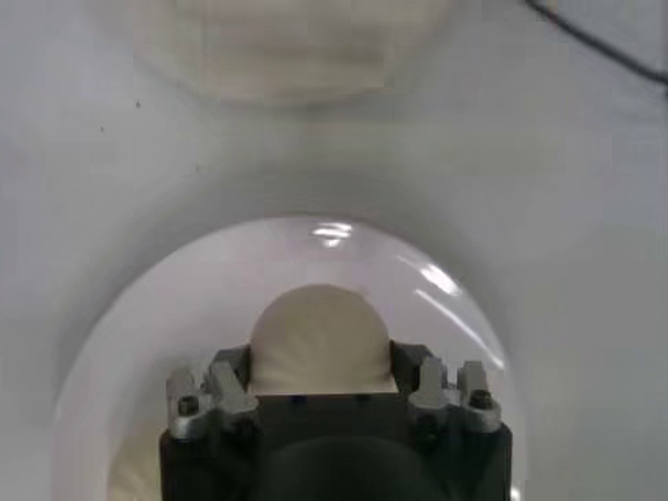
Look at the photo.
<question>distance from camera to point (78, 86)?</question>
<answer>306 mm.</answer>
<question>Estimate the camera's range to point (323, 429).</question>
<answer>150 mm.</answer>
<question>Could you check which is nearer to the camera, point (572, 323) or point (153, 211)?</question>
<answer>Point (153, 211).</answer>
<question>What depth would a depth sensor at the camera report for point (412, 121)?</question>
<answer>355 mm.</answer>
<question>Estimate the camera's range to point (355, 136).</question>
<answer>344 mm.</answer>
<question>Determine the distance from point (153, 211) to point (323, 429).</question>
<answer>221 mm.</answer>
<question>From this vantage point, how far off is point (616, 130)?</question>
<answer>390 mm.</answer>
